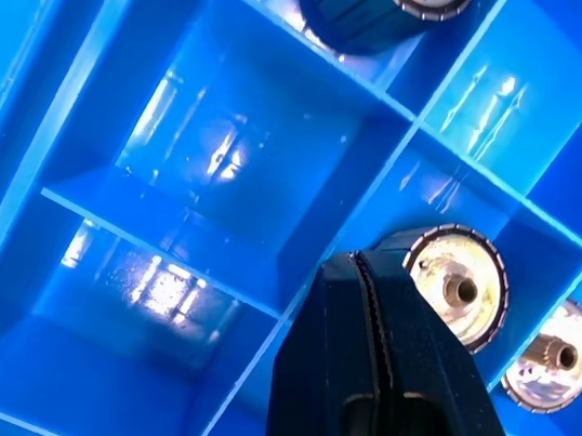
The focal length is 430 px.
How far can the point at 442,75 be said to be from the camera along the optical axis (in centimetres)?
9.7

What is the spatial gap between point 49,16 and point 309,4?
6.7 cm

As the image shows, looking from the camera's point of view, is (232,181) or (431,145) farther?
(232,181)

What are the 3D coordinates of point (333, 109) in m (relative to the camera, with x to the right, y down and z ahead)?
(0.013, -0.032, 0.126)

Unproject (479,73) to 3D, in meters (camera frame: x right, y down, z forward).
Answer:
(0.061, -0.047, 0.135)

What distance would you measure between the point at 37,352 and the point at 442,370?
11.6cm

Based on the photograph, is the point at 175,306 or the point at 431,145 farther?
the point at 175,306

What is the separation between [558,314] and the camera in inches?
5.14

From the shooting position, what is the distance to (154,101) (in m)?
0.124

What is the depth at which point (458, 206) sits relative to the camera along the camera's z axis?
140mm

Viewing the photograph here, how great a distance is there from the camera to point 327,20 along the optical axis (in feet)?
0.395

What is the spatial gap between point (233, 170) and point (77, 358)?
0.245 feet

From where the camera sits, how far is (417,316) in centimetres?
7.1

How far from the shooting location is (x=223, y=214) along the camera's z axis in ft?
0.442

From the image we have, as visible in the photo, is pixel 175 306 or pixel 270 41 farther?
pixel 175 306

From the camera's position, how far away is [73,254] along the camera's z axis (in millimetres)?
133

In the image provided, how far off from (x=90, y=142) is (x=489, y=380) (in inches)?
4.94

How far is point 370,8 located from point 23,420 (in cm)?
12.9

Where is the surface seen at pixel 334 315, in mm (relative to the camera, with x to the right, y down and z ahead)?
(7, 16, 71)

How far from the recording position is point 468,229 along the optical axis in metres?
0.127

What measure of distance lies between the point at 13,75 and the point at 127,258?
60 millimetres
